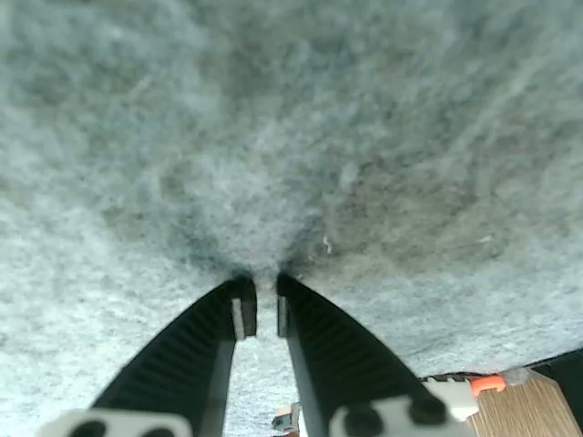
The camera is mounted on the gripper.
> What's the camera's distance to the point at 271,196? Give it in centimetres.
~10.4 cm
> What's the camera's distance to the point at 57,252? Give it in centimetres.
~11.2 cm
> What's the camera's distance to the point at 183,54? Give it in centimetres.
~7.0 cm
